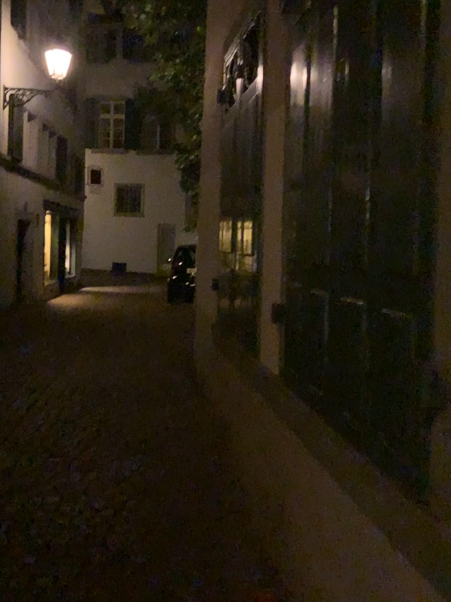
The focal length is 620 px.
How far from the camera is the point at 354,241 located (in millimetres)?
2068

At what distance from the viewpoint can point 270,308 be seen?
10.5 ft

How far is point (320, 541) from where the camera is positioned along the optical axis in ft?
7.64

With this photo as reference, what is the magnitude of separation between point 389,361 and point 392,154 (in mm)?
592

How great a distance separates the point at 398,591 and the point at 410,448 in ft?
1.25

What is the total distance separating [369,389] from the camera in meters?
1.93

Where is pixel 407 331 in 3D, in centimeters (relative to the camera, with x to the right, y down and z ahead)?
(49, 8, 168)

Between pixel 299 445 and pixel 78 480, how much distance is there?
187 cm

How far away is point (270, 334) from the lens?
125 inches

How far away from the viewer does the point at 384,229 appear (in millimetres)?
1816

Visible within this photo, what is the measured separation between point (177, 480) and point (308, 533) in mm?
1621

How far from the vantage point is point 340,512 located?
2.14m

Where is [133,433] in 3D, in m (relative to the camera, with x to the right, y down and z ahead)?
(-0.71, 1.02, 4.84)

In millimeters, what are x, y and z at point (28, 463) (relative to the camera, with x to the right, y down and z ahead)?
(-1307, 1074, 4188)

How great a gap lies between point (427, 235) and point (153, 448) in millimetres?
3376

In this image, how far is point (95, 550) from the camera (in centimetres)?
309

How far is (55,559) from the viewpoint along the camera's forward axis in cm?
301
